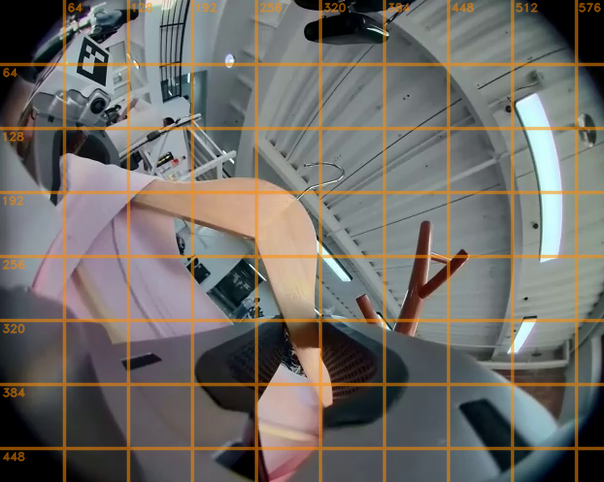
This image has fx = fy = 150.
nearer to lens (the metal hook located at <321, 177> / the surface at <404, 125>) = surface at <404, 125>
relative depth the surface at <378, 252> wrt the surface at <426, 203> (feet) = 2.7
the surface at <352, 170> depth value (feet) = 4.8
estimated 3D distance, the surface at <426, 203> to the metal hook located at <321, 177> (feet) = 4.0
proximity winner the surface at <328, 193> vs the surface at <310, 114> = surface at <310, 114>
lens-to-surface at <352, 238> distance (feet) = 7.0
